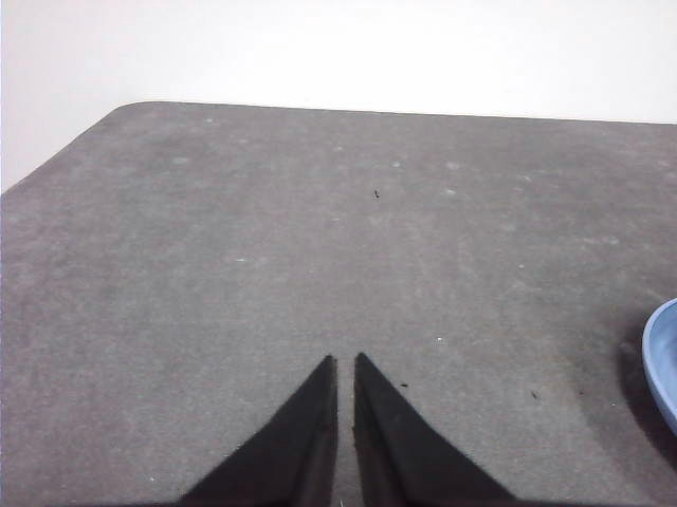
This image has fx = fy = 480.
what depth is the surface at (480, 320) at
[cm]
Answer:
32.7cm.
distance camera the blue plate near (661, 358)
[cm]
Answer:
29.0cm.
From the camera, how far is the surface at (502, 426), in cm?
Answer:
25.5cm.
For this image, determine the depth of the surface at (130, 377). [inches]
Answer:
10.7in.
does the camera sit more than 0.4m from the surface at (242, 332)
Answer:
No.
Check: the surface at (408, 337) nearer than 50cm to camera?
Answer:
Yes.
